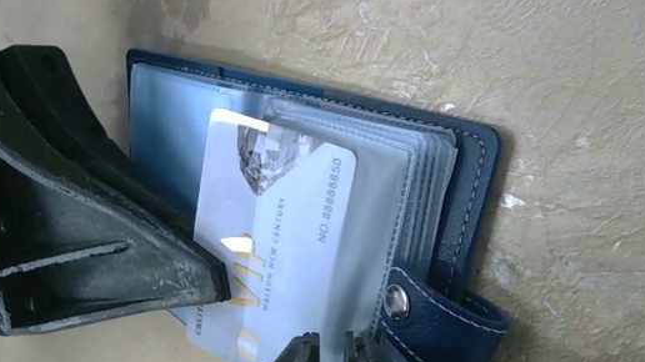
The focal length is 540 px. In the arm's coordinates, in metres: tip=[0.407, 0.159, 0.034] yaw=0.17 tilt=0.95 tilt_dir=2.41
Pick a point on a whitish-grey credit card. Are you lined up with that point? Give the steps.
Whitish-grey credit card: at (283, 230)
Where the gripper would land if lowered straight down: (350, 315)
Gap right in the image ≈ -0.021 m
Gap up in the image ≈ 0.023 m
Image right, in the arm's axes = (cos(yaw), sin(yaw)) = (cos(0.17), sin(0.17)) = (0.986, 0.169)
Image up, in the arm's axes = (-sin(yaw), cos(yaw)) = (-0.169, 0.986)
Move = gap right × image right + gap up × image up = -0.021 × (0.986, 0.169) + 0.023 × (-0.169, 0.986) = (-0.025, 0.019) m
Target = tip + move = (0.407, 0.159) + (-0.025, 0.019) = (0.382, 0.178) m
Distance to move = √((-0.025)² + 0.019²) = 0.031 m
Lined up (within 0.02 m)? 0.031 ≥ 0.02, so no
